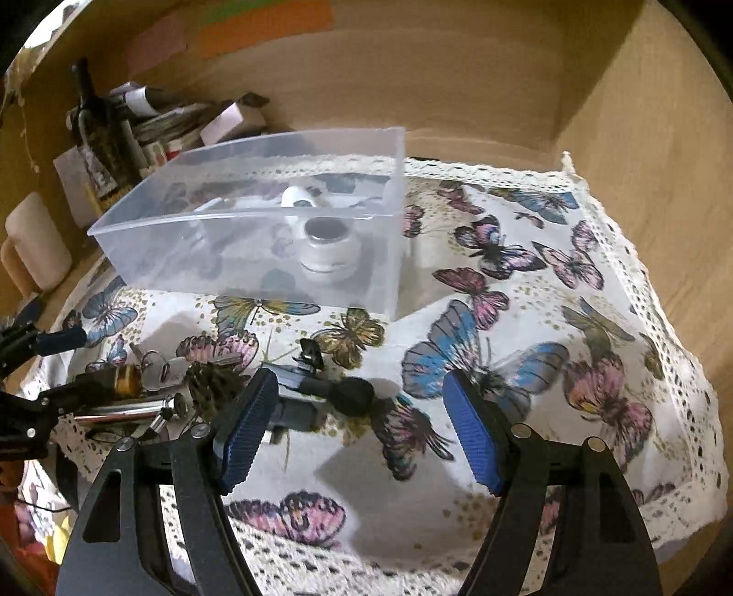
Out of pixel (262, 150) and pixel (240, 262), closest to the camera is pixel (240, 262).
From the viewpoint of this photo, pixel (533, 191) is 26.8 cm away.
Ranking pixel (529, 121) and pixel (568, 361) by depth, the farther comes out as pixel (529, 121).
As the crow flies, pixel (237, 241) to pixel (533, 191) is 31.4 cm.
Given pixel (200, 130) and pixel (237, 241), the farther one from the lens is pixel (200, 130).
The distance of pixel (240, 262) from pixel (262, 150) is about 15.9 cm.
